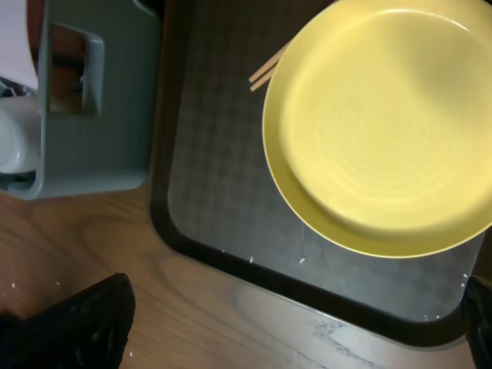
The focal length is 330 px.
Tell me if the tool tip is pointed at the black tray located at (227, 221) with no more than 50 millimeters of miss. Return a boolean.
False

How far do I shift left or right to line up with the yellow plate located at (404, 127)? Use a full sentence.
The lateral offset of the yellow plate located at (404, 127) from the gripper fingertips is 80 millimeters right.

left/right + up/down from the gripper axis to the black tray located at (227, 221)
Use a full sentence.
The alignment correction needed for the black tray located at (227, 221) in the gripper's frame is 62 millimeters left and 88 millimeters down.

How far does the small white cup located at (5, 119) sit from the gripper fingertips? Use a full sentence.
Measured from the fingertips, the small white cup located at (5, 119) is 267 millimeters away.

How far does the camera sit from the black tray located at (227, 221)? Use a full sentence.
Measured from the camera, the black tray located at (227, 221) is 305 millimeters away.

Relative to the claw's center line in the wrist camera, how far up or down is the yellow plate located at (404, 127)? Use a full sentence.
Viewed through the wrist-mounted camera, the yellow plate located at (404, 127) is displaced vertically from the gripper's boresight by 8 millimeters up.

